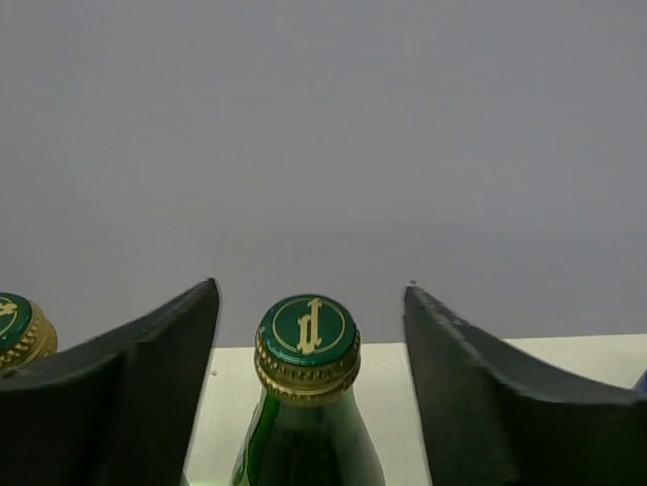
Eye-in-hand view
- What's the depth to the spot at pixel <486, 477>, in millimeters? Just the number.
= 73
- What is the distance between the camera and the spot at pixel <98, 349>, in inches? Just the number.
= 3.5
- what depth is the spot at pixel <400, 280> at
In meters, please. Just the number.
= 0.450
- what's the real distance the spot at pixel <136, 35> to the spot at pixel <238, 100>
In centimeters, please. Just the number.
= 8.1
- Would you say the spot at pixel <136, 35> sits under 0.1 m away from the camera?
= no
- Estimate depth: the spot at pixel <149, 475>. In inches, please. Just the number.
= 3.8
